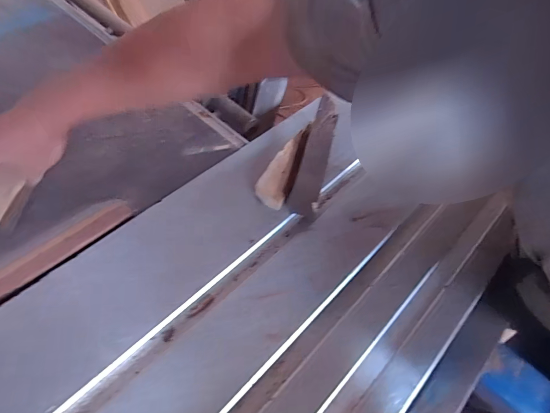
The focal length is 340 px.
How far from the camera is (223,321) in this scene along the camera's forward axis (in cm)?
37.0

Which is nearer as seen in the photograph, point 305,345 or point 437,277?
point 305,345

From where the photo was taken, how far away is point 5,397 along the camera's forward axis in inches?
12.75

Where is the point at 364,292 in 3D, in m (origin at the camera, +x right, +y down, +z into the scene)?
(0.107, 0.102, 0.402)

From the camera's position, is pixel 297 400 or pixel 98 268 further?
pixel 98 268

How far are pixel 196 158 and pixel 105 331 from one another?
0.849ft

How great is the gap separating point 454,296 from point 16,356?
0.478m

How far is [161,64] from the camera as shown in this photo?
304 millimetres

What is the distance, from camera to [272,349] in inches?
14.10

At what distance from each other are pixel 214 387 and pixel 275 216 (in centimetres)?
21.3

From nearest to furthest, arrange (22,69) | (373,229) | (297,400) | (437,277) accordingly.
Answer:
(297,400) → (437,277) → (373,229) → (22,69)

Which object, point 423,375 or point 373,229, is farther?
point 373,229

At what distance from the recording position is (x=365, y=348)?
36.4cm

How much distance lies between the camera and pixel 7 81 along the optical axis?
0.592 metres

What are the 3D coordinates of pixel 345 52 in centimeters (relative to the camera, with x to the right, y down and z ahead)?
(5.4, -11.8, 26.0)

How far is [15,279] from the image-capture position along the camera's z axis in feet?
1.277

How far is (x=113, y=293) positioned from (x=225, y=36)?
0.297m

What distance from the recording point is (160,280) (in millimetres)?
394

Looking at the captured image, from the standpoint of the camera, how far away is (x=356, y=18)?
0.775 ft

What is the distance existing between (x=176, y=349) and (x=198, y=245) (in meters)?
0.122

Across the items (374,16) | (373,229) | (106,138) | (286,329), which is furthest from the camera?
(106,138)

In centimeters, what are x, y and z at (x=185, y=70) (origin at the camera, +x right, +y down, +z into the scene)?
(-8.3, -12.6, 31.4)

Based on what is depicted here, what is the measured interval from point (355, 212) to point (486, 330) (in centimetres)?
20.1
